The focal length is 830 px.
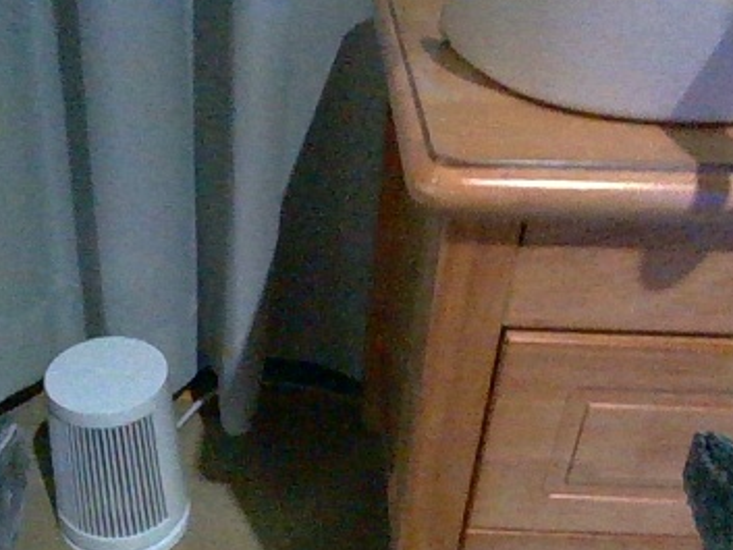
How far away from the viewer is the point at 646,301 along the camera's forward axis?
42.2 centimetres

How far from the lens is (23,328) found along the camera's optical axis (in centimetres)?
85.3

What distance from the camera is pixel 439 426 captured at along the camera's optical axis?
45.9cm

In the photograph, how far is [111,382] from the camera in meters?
0.74

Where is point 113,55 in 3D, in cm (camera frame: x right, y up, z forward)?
(-21.4, 18.7, 68.5)

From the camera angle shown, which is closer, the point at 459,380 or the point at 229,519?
the point at 459,380

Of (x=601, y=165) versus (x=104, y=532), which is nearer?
(x=601, y=165)

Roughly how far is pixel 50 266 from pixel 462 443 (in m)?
0.55

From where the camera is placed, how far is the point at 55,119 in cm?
77.3

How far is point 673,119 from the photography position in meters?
0.42

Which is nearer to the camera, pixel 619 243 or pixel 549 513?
pixel 619 243

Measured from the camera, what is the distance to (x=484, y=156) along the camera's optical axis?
0.38m

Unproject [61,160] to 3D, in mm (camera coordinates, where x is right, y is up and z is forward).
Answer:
(-303, 114, 799)

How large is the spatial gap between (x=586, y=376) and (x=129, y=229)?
0.48 m

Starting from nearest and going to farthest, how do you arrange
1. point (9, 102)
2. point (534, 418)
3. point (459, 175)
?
point (459, 175) < point (534, 418) < point (9, 102)

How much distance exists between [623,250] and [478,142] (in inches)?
3.40

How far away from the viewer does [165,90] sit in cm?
71.6

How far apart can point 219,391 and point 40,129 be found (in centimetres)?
38.5

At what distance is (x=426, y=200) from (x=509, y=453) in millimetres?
172

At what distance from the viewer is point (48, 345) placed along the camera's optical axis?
35.06 inches

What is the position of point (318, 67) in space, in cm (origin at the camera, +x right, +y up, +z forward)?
(-4.4, 18.7, 74.8)

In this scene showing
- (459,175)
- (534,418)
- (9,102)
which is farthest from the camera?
(9,102)

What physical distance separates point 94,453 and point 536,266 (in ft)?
1.57
